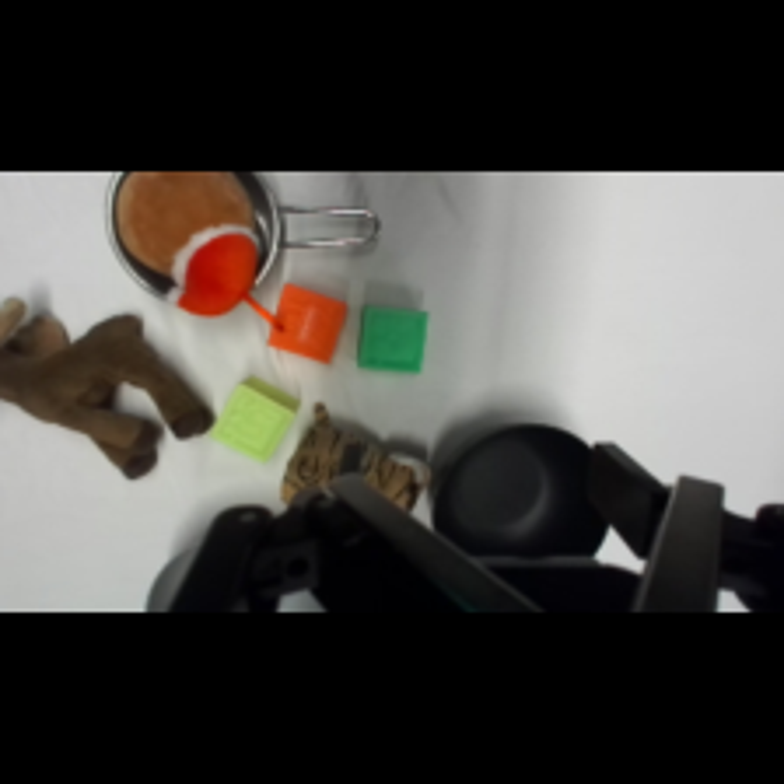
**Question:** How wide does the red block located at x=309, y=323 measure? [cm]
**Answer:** The real width of the red block located at x=309, y=323 is roughly 5.2 centimetres.

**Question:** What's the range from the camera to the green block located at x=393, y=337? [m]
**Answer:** The depth of the green block located at x=393, y=337 is 0.382 metres.

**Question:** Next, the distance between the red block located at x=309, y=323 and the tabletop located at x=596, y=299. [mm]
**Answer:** The Euclidean distance from the red block located at x=309, y=323 to the tabletop located at x=596, y=299 measures 289 millimetres.

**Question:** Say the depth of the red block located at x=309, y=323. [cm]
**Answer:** From the lens, the red block located at x=309, y=323 is about 35.9 centimetres away.

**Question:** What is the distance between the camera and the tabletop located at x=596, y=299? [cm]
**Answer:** In this image, the depth of the tabletop located at x=596, y=299 is roughly 43.0 centimetres.

